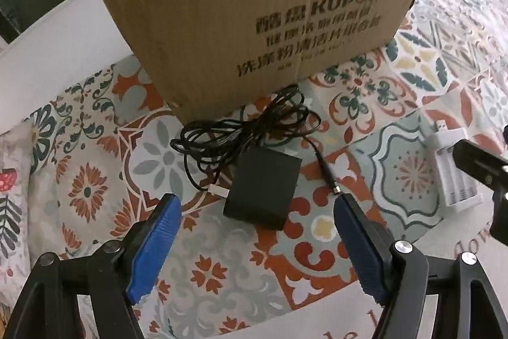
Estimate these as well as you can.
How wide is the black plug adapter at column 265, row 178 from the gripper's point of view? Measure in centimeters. Something like 4.1 centimeters.
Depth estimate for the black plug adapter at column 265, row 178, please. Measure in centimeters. Roughly 16.2 centimeters from the viewpoint.
